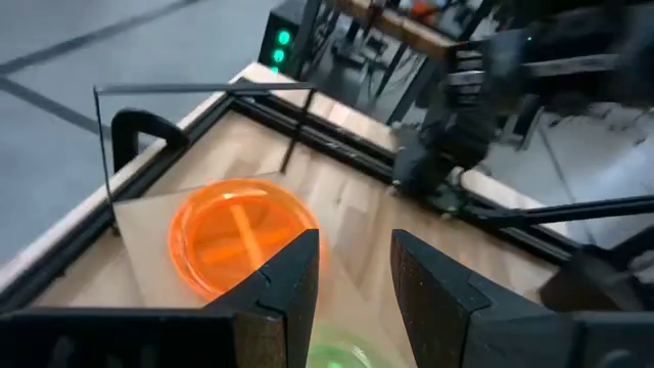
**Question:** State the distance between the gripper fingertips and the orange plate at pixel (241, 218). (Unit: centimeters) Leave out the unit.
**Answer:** 28.4

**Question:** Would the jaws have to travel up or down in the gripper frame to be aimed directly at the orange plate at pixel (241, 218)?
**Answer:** down

